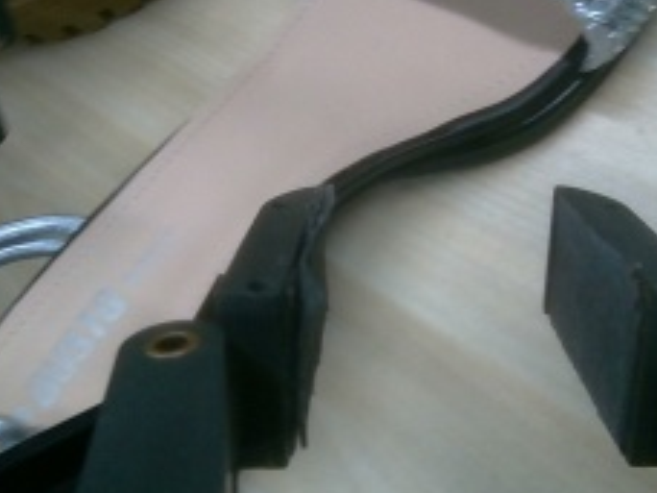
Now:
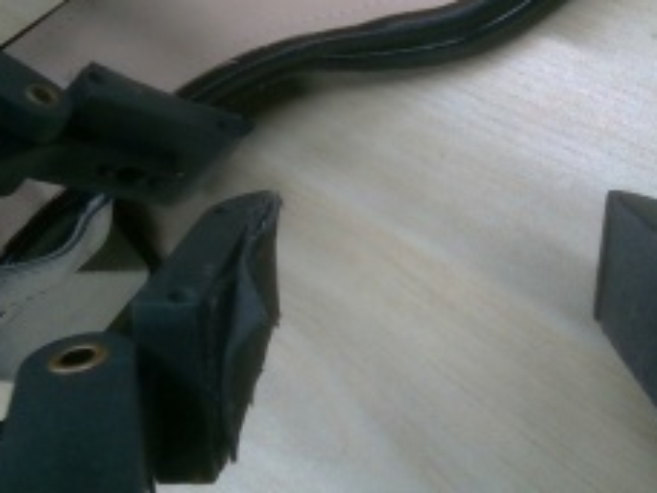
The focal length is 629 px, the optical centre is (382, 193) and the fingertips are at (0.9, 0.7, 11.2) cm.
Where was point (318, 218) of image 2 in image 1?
[367, 309]
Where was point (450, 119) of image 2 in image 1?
[485, 217]
